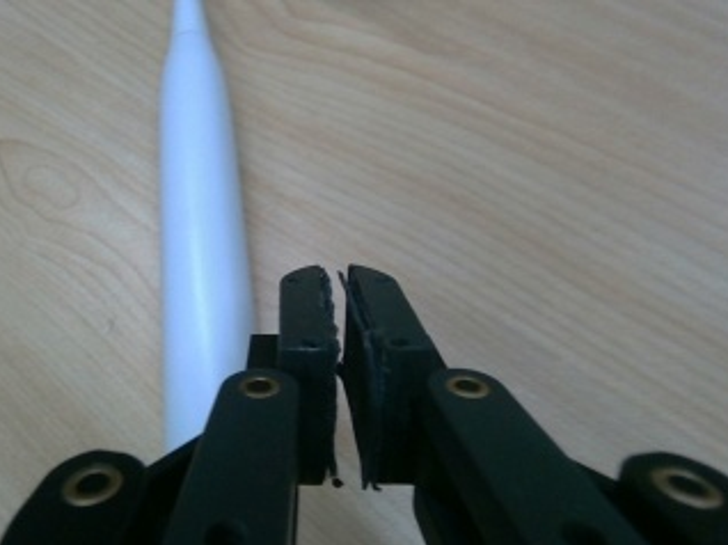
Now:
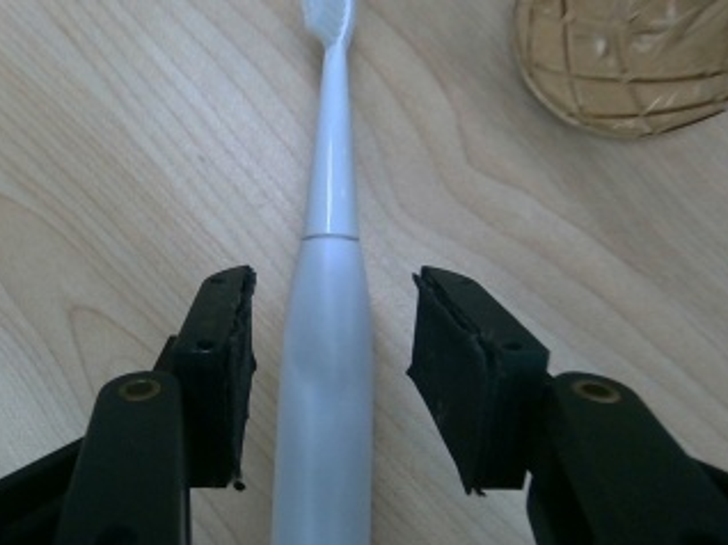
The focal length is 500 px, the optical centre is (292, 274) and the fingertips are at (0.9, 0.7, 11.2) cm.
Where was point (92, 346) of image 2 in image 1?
[12, 162]
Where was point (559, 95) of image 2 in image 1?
out of view
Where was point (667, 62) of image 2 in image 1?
out of view
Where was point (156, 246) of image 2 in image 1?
[66, 95]
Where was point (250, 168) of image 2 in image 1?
[137, 44]
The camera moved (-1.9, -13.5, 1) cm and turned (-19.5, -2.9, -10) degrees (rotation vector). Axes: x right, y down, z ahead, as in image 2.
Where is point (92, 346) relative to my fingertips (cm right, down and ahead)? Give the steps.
In image 1: (12, 162)
Lens distortion: small
Corrected for the turn = (12, 162) rotated by (19.5, 2.9, 10) degrees = (44, -88)
Shift in y = -88 − 346 = -434 px
Pixels from centre = -88 − 274 = -362 px
Depth = (focal length × move down − pixels from centre × move ahead) / shift = (500 × (-13.5) − (-362) × 1) / (-434) = (-6750 − (-362)) / (-434) = -6388 / (-434) = 14.7 cm
Right of the camera = (x − centre x) × depth / focal length = (92 − 292) × 14.7 / 500 = -5.9 cm
Down from the camera = (y − centre y) × depth / focal length = (346 − 274) × 14.7 / 500 = 2.1 cm
Offset = (right, down, depth) − fingertips = (-5.9, 2.1, 14.7) − (0.9, 0.7, 11.2) = (-6.8, 1.4, 3.5) cm
If I closed now, would that point be between the fingertips? no
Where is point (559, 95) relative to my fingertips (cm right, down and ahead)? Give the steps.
In image 1: out of view, so can't triangulate
Depth by eye ≈ 14.3 cm
Right of the camera = (x − centre x) × depth / focal length = (559 − 292) × 14.3 / 500 = 7.6 cm
Down from the camera = (y − centre y) × depth / focal length = (95 − 274) × 14.3 / 500 = -5.1 cm
Offset = (right, down, depth) − fingertips = (7.6, -5.1, 14.3) − (0.9, 0.7, 11.2) = (6.7, -5.8, 3.1) cm
If I closed now, would that point be between the fingertips? no
